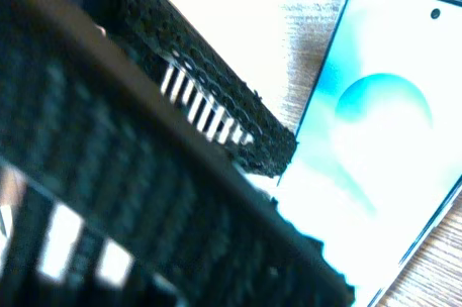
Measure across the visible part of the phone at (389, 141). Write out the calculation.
Real span ≈ 6.7 cm
Opposite edges: (314, 89), (459, 191)
Span in pixels = √((459 − 314)² + (191 − 89)²) = 177 px
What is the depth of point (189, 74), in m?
0.11
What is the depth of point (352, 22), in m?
0.12
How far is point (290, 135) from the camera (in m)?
0.12
